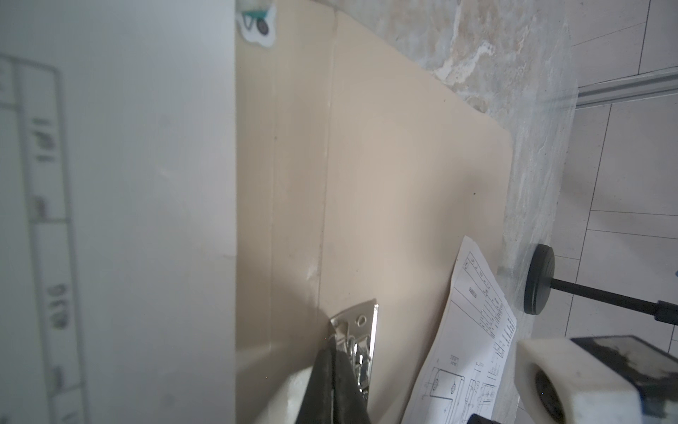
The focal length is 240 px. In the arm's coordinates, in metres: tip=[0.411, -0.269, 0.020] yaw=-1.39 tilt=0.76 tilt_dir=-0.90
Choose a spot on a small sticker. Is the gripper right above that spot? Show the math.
Small sticker: at (257, 22)
Spot straight below the gripper: (318, 354)
Gap right in the image ≈ -0.023 m
Gap up in the image ≈ 0.108 m
Image right, in the arm's axes = (cos(yaw), sin(yaw)) = (cos(-1.39), sin(-1.39)) = (0.180, -0.984)
Image up, in the arm's axes = (-sin(yaw), cos(yaw)) = (0.984, 0.180)
Move = gap right · image right + gap up · image up = -0.023 · (0.180, -0.984) + 0.108 · (0.984, 0.180) = (0.102, 0.042) m
New position = tip + move = (0.411, -0.269) + (0.102, 0.042) = (0.513, -0.227) m
Distance to move = √(0.102² + 0.042²) = 0.110 m
Lined up (within 0.02 m)? 0.110 ≥ 0.02, so no
